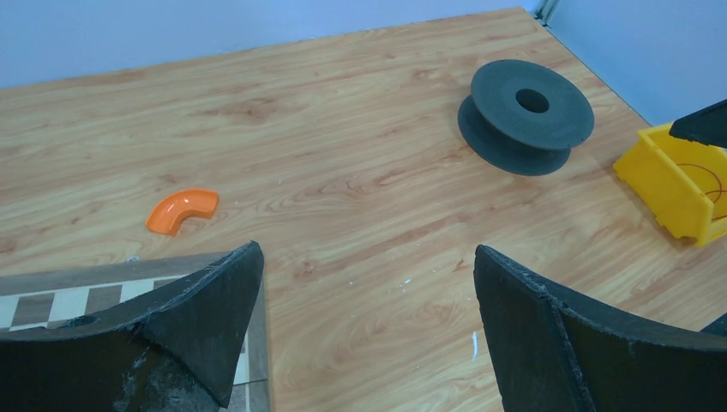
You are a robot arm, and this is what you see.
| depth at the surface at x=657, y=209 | 56.0 centimeters |
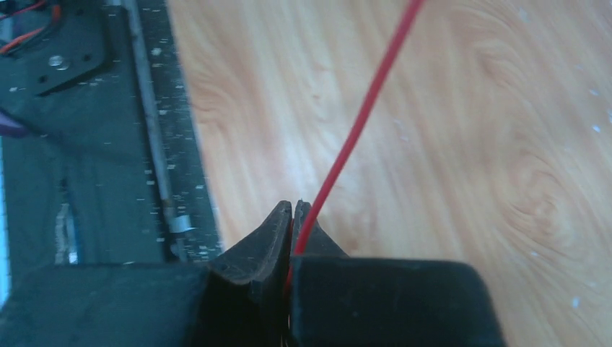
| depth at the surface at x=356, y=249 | 16.4 centimeters |
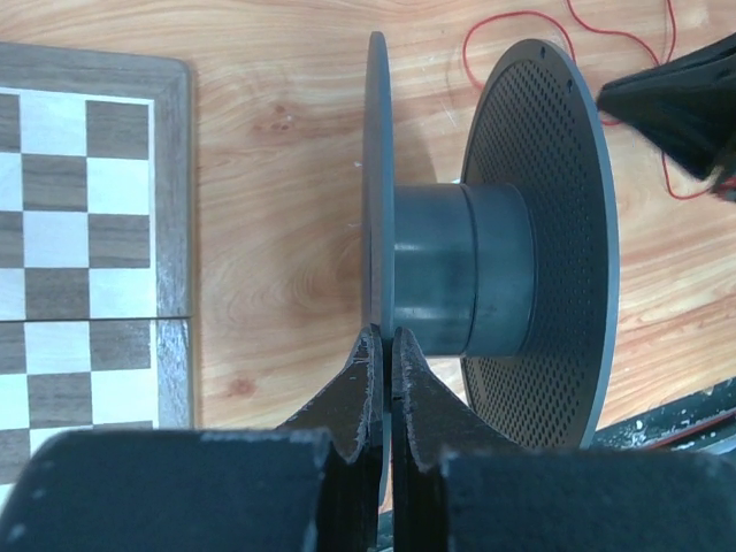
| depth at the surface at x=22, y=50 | 26.4 centimeters |
